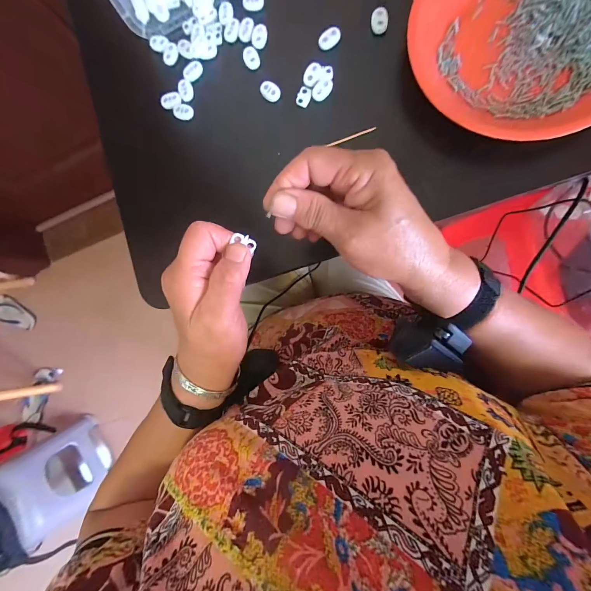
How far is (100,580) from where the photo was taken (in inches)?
7.01

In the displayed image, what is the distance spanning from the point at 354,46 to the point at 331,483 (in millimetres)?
384

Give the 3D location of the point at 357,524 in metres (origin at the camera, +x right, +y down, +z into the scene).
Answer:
(0.031, 0.115, 0.147)

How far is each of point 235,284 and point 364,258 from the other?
87 mm

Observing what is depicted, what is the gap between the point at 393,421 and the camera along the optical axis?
0.179 metres

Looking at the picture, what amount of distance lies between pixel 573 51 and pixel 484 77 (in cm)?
6.8

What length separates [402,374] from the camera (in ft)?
0.689

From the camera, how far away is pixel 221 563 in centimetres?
15.4

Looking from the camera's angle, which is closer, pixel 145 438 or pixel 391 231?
pixel 391 231

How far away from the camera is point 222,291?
0.624ft

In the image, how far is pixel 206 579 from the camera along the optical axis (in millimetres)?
151

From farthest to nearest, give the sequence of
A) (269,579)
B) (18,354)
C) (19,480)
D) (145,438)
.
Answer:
1. (18,354)
2. (19,480)
3. (145,438)
4. (269,579)

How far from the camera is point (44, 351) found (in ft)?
4.240

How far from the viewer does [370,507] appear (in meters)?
0.153

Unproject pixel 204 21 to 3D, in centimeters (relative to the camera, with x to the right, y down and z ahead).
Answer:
(-9.8, -29.5, 31.5)

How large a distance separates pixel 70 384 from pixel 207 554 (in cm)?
151.6

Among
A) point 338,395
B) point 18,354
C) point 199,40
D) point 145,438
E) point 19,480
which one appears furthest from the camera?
point 18,354

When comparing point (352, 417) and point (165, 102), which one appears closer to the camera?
point (352, 417)

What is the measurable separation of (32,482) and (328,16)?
55.42 inches

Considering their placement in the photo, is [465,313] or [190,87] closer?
[465,313]

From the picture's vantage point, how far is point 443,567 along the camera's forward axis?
0.130m

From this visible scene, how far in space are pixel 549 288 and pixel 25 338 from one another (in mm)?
1795

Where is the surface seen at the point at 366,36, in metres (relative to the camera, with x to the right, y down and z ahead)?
(0.071, -0.257, 0.290)
